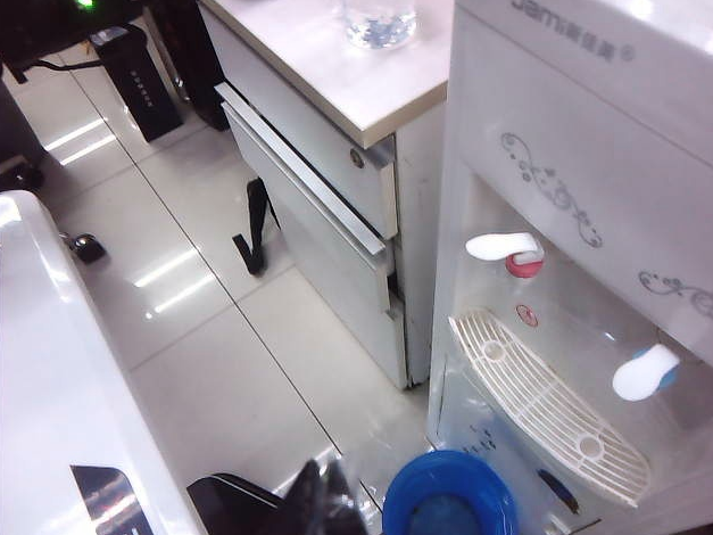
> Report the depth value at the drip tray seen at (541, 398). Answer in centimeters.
About 49.5 centimeters.
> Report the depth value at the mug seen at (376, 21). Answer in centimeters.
About 49.9 centimeters.
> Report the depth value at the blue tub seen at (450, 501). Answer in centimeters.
About 86.6 centimeters.
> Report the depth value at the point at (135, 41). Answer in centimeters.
About 147.5 centimeters.
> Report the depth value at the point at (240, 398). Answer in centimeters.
About 119.2 centimeters.
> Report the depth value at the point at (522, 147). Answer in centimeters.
About 30.2 centimeters.
